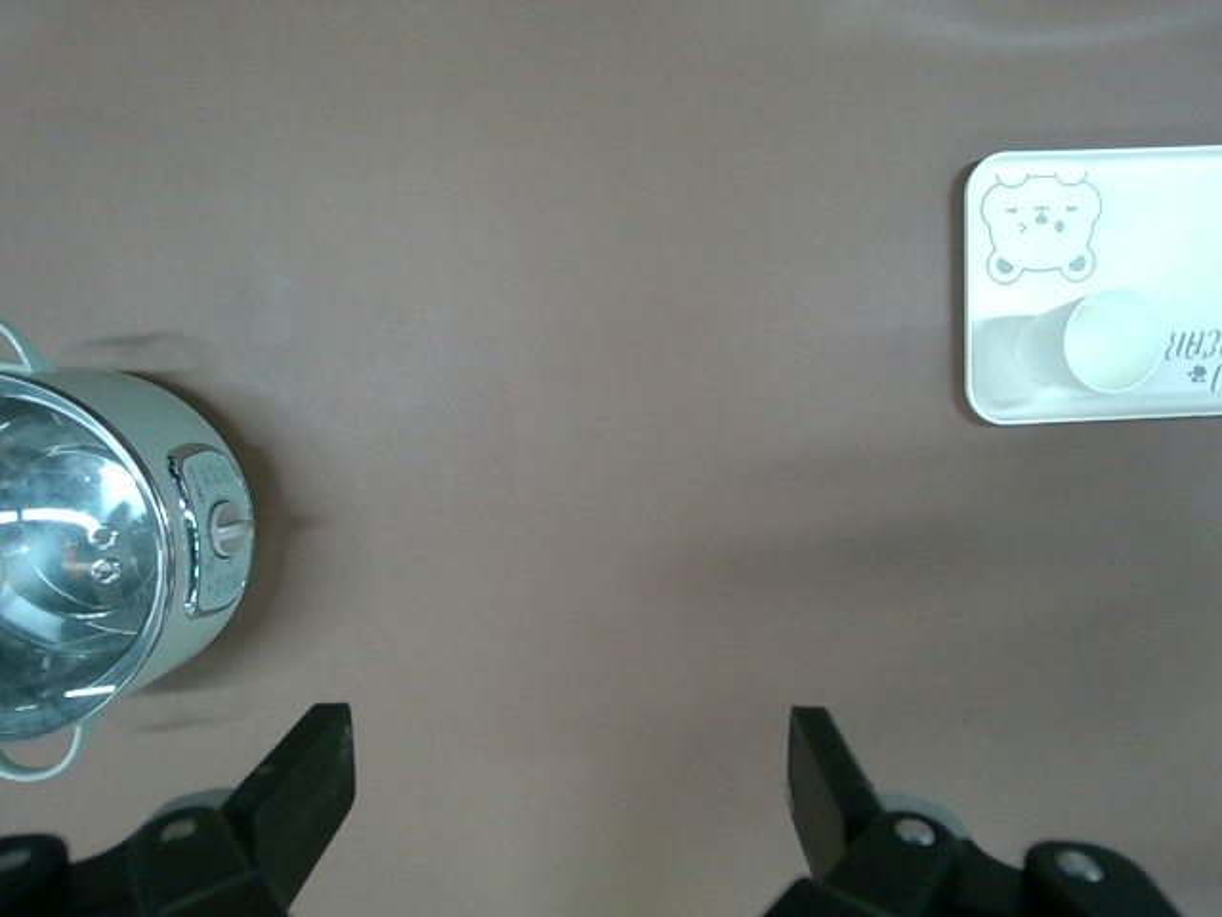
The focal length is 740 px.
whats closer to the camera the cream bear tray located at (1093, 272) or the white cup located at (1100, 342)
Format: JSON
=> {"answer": "white cup"}
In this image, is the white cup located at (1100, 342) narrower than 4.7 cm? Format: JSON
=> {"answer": false}
